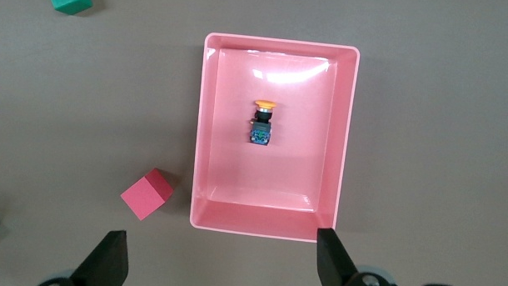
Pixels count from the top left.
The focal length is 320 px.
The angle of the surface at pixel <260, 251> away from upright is 90 degrees.
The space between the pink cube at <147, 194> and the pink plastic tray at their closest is 5.6 centimetres.
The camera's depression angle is 78 degrees.
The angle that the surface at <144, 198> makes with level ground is 3 degrees.
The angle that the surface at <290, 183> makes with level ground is 1 degree.
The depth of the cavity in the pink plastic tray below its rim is 9.5 centimetres.
